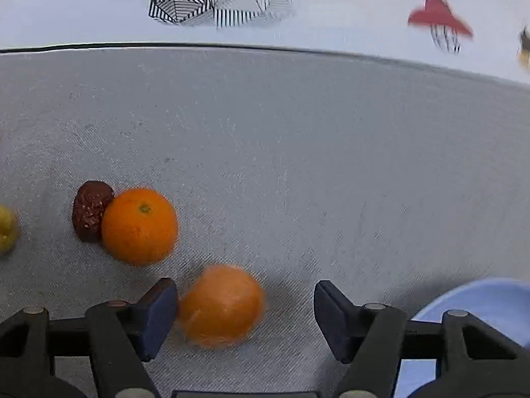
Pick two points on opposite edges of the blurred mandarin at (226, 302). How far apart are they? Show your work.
Physical size ≈ 3.7 cm
Edges: (194, 344), (249, 273)
Apparent size = √((249 - 194)² + (344 - 273)²) = 90 px
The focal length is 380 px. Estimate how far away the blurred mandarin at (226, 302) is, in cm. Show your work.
Depth = focal length · physical size / apparent size = 380 · 3.7 / 90 = 15.6 cm
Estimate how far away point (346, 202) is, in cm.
21.7
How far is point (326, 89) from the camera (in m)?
0.261
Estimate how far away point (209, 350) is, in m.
0.169
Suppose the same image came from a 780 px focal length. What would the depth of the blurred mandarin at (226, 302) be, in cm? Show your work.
Depth = focal length · physical size / apparent size = 780 · 3.7 / 90 = 32.1 cm
